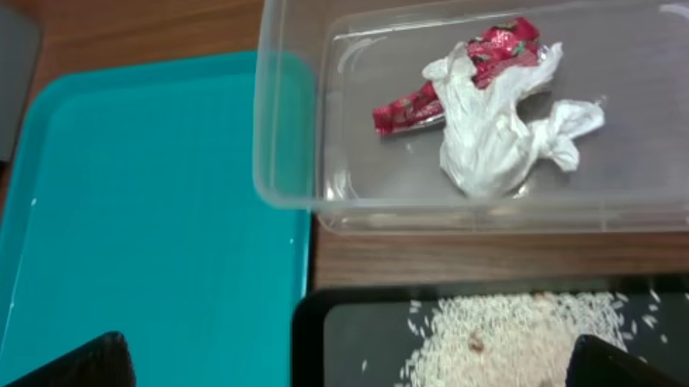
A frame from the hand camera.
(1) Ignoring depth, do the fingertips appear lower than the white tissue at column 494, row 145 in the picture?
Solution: Yes.
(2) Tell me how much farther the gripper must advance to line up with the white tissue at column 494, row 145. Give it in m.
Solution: 0.198 metres forward.
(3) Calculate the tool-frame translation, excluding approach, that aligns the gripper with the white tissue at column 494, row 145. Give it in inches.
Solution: Move the gripper 3.5 inches to the right and 0.8 inches down.
